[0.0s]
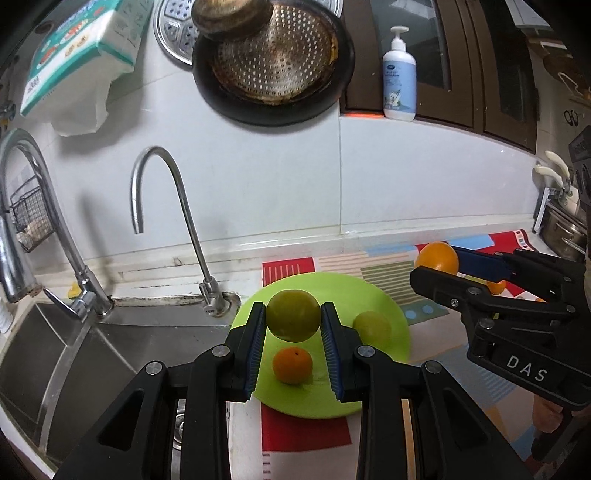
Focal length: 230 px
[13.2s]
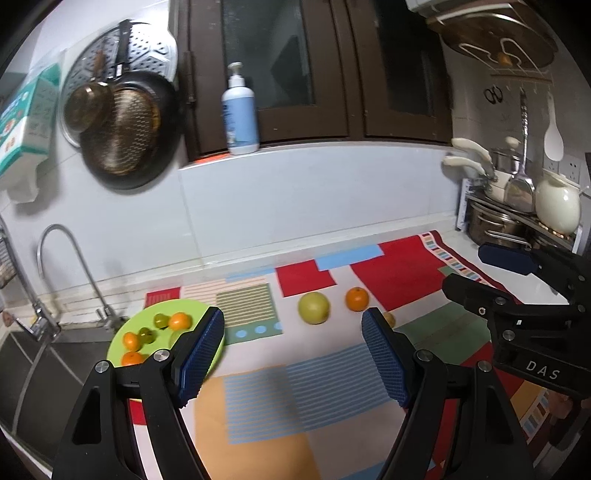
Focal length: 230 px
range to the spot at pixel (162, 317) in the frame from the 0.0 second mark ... 336 millimeters
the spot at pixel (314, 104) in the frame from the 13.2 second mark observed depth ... 431 millimeters
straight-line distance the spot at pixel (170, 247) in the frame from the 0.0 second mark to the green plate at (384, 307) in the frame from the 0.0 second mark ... 383 millimeters
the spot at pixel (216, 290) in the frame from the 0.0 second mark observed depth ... 330 millimeters
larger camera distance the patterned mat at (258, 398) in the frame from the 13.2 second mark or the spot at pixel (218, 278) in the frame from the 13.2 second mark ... the spot at pixel (218, 278) in the frame from the 13.2 second mark
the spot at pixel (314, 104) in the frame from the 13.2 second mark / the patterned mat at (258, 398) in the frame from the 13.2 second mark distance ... 552 millimeters
